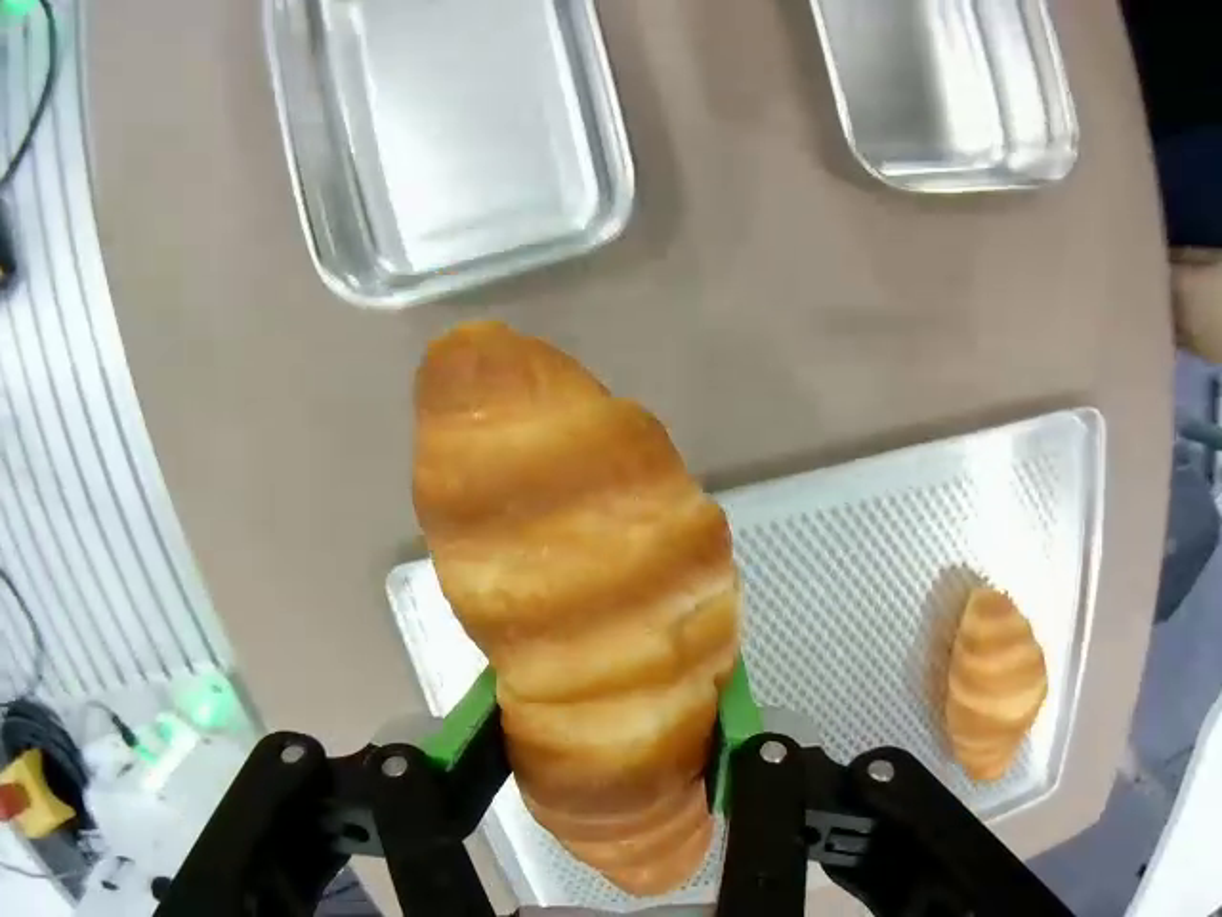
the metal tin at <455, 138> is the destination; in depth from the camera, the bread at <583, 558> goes farther
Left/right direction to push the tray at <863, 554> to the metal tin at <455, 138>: left.
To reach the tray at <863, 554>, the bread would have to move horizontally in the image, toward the right.
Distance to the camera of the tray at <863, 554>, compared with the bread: farther.
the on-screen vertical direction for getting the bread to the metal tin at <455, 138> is up
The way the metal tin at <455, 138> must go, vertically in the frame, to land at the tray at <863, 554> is down.
